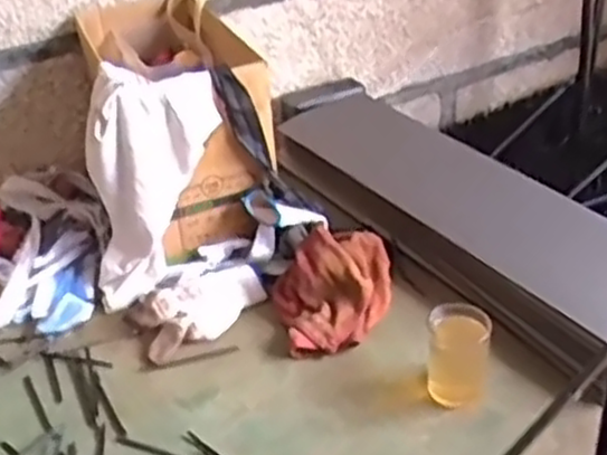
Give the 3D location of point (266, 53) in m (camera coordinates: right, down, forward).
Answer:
(-0.058, -0.275, 1.293)

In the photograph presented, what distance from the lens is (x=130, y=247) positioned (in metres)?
0.95

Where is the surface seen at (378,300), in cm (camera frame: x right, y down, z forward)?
(8.1, 7.8, 87.6)

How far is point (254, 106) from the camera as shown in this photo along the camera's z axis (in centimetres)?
90.8

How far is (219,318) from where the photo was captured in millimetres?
892

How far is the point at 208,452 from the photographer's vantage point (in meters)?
0.74

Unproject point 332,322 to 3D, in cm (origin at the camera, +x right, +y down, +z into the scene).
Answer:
(3.0, 9.9, 84.9)

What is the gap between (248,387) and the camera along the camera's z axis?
0.81 m

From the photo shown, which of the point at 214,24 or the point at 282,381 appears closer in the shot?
the point at 282,381

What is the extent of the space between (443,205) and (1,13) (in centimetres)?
61.7

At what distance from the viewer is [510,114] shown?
162.4 cm

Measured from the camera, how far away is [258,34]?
1285mm

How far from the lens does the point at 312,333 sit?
0.84 m

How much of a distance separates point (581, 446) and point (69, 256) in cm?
62.4

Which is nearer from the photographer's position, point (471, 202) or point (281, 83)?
point (471, 202)

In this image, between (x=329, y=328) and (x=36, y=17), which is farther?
(x=36, y=17)

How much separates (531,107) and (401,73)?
300 millimetres

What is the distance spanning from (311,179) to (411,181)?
0.16 meters

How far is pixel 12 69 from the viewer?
1.09 m

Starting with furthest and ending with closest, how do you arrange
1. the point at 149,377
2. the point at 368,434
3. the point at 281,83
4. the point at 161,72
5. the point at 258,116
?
1. the point at 281,83
2. the point at 161,72
3. the point at 258,116
4. the point at 149,377
5. the point at 368,434

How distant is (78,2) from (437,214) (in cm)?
55.9

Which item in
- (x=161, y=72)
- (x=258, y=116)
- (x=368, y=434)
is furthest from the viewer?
(x=161, y=72)

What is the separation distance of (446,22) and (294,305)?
84.0cm
